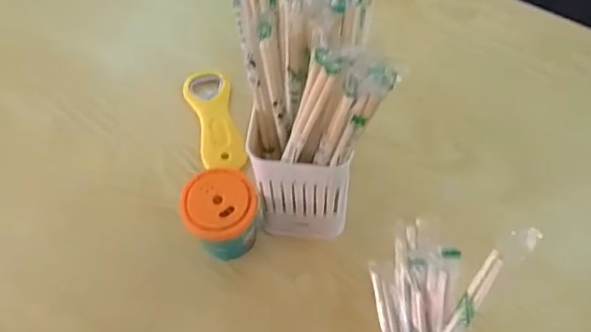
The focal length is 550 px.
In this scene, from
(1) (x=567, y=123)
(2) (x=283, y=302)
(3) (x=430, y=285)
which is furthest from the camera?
(1) (x=567, y=123)

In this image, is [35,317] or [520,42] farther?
[520,42]

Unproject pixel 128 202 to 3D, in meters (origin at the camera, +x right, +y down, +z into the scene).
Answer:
(-0.153, 0.034, 0.499)

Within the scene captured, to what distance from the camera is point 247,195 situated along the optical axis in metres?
0.43

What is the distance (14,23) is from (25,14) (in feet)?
0.05

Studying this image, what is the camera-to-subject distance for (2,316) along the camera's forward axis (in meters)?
0.45

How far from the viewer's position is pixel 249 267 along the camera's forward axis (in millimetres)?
466

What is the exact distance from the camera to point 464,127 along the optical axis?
52.9 cm

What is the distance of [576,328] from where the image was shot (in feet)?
1.43

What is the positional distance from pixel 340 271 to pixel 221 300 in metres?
0.10

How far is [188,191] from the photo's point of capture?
428 millimetres

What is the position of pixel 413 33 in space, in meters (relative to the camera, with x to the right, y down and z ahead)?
(0.127, -0.142, 0.584)

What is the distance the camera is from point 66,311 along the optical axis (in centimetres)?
45.0

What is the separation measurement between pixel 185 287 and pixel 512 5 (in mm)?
459

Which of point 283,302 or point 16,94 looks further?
point 16,94

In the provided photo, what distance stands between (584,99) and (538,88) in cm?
4.3

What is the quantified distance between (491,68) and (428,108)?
86mm

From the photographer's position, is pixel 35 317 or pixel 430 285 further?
pixel 35 317

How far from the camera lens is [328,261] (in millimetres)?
463

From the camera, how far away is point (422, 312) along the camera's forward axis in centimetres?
32.1

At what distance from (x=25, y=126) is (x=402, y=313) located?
41.2cm

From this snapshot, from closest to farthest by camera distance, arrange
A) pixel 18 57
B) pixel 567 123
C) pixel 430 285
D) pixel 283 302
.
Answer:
1. pixel 430 285
2. pixel 283 302
3. pixel 567 123
4. pixel 18 57

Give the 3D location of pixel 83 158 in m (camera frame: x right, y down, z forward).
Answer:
(-0.203, -0.008, 0.524)
